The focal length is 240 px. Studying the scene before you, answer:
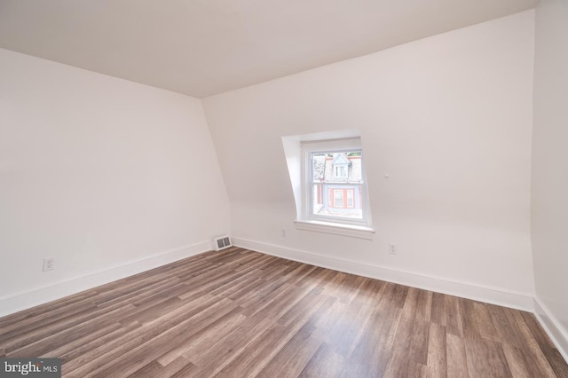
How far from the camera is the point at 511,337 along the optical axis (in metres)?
1.82

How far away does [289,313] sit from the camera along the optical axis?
2217 mm

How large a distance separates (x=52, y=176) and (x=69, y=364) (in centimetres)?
181

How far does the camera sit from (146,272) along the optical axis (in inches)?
124

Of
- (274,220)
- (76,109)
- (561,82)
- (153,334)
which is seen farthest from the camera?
(274,220)

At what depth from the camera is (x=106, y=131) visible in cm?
275

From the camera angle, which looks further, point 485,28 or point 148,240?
point 148,240

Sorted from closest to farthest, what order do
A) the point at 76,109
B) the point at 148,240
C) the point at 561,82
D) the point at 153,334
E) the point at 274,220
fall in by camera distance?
the point at 561,82, the point at 153,334, the point at 76,109, the point at 148,240, the point at 274,220

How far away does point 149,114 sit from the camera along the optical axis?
3.07 meters

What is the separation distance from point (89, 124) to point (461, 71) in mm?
3637

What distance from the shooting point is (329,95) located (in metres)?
2.46

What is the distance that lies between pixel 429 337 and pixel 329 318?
0.78m

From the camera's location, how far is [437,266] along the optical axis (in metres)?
2.55

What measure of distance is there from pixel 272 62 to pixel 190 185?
2.28 m

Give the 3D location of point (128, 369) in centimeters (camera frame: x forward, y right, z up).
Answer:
(158, -104, -121)

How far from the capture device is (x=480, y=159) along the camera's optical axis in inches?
81.6

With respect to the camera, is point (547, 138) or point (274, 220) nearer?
point (547, 138)

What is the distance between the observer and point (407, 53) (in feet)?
6.43

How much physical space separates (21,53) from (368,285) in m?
4.17

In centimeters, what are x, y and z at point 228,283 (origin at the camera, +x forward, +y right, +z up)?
(284, -67, -113)

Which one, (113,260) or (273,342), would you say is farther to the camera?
(113,260)

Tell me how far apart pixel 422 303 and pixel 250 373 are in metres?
1.78

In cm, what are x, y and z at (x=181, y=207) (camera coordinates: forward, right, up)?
(361, -156, -28)
